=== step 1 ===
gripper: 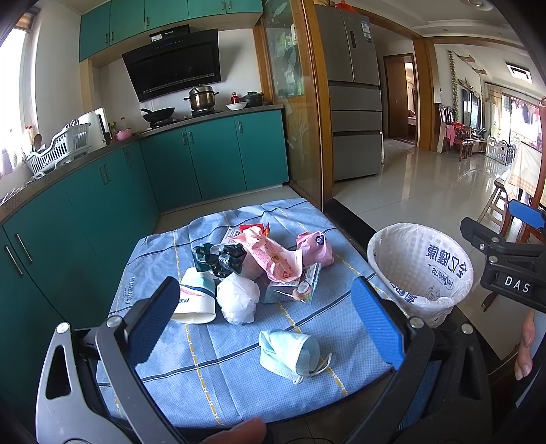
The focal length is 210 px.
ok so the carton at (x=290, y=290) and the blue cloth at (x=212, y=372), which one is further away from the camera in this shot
the carton
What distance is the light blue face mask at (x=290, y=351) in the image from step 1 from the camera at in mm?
204 mm
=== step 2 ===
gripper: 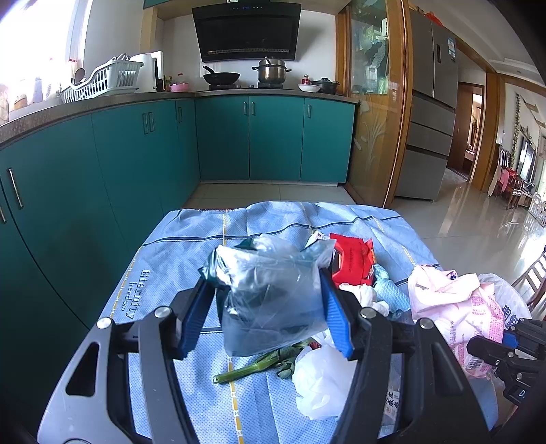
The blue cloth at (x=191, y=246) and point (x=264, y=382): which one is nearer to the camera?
point (x=264, y=382)
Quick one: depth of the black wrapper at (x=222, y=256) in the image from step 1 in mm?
308 mm
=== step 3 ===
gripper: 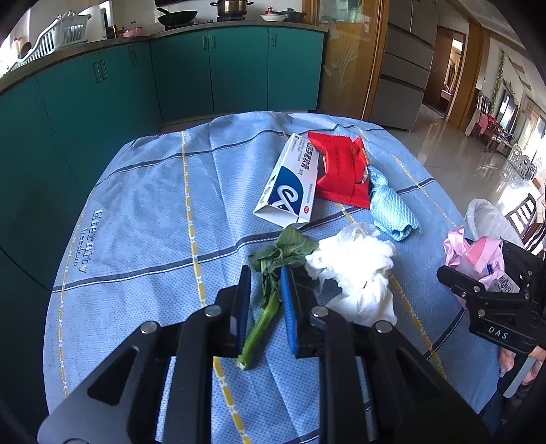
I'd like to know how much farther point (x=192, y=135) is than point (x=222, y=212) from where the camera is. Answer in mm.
79 mm
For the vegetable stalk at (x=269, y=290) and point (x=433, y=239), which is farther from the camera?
point (x=433, y=239)
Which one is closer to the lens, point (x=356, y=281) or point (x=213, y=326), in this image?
point (x=213, y=326)
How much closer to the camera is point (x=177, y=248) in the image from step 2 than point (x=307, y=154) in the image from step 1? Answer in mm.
1190 mm
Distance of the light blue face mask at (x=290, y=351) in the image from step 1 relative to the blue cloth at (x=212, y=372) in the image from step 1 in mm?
121 mm
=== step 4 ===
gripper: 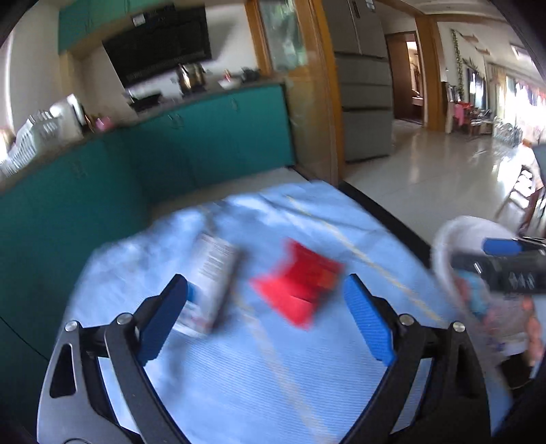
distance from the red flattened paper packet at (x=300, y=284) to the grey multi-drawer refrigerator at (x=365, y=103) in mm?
1820 mm
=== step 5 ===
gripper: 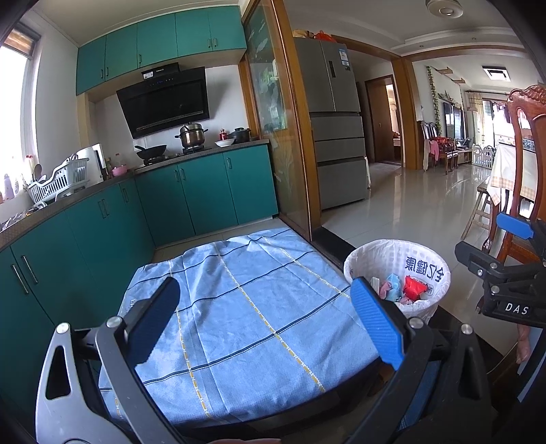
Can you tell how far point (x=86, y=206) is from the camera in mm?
762 mm
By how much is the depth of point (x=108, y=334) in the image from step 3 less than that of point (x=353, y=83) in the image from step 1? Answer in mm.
1404 mm
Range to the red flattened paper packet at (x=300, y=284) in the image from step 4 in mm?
197 mm
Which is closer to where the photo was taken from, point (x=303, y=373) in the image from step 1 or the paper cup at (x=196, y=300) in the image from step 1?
point (x=303, y=373) in the image from step 1
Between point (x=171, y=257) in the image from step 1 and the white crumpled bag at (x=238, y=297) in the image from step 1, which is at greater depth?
point (x=171, y=257) in the image from step 1
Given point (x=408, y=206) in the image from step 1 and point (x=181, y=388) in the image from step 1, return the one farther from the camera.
point (x=408, y=206) in the image from step 1
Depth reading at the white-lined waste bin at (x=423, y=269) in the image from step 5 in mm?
452 mm
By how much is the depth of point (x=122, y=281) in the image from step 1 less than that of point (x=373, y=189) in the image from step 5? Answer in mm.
2157 mm
